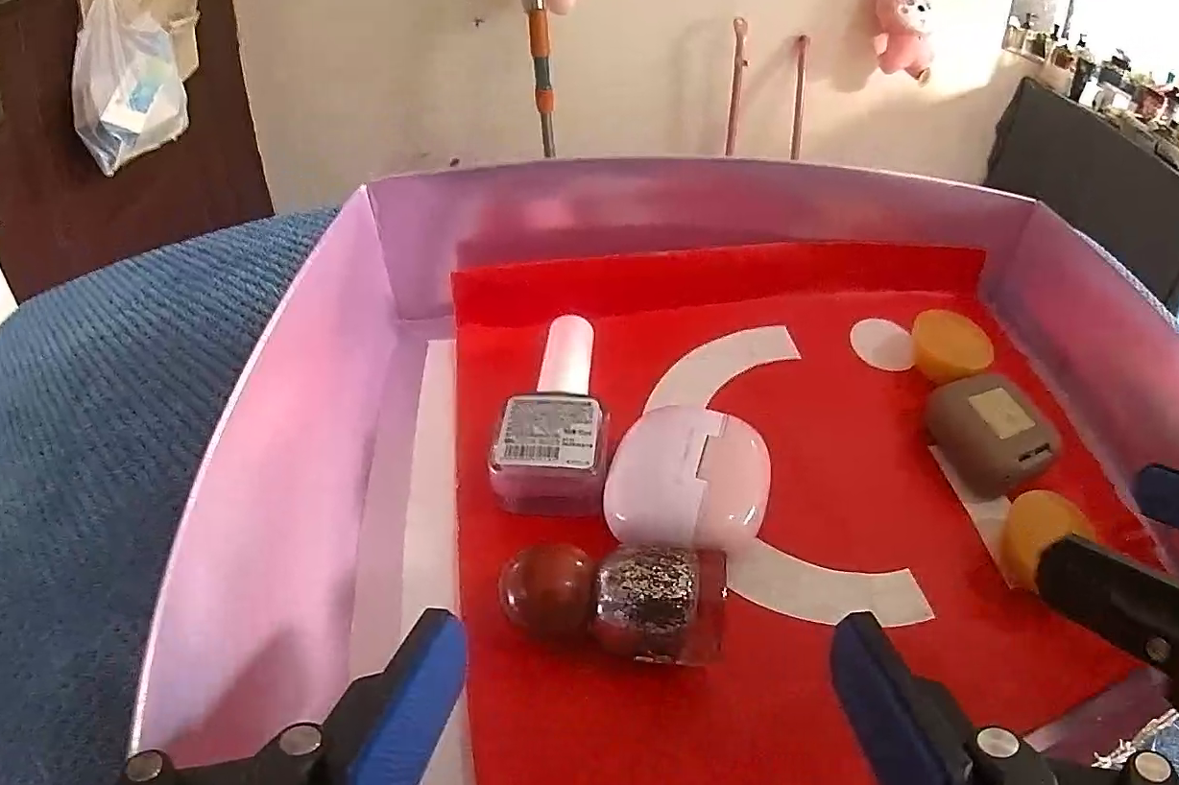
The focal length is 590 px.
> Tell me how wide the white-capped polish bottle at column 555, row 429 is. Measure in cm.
3.2 centimetres
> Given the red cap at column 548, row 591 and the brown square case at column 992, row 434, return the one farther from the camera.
the brown square case
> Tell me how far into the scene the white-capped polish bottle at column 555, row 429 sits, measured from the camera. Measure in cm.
17.7 centimetres
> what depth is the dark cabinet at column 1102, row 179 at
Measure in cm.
89.9 centimetres
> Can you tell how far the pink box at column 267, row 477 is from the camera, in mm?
122 millimetres
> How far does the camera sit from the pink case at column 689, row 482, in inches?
6.3 inches
